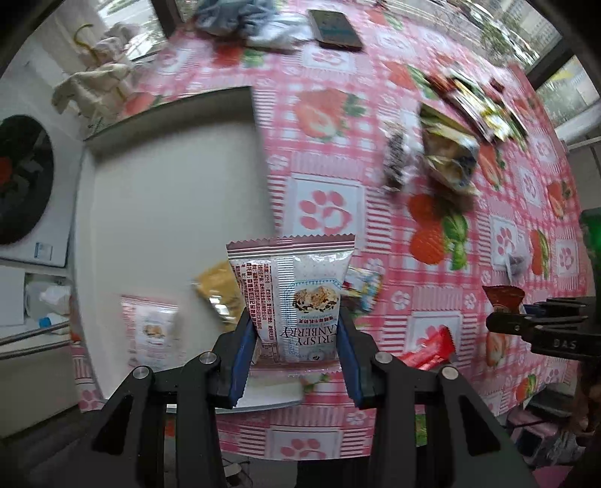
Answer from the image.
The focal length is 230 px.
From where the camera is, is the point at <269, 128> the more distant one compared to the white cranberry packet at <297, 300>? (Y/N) Y.
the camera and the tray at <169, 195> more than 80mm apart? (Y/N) Y.
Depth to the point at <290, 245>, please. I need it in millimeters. Approx. 96mm.
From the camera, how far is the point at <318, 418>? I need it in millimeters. Approx. 176mm.
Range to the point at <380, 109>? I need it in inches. Approx. 8.6in.
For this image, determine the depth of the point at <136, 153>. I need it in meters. Approx. 0.190m.
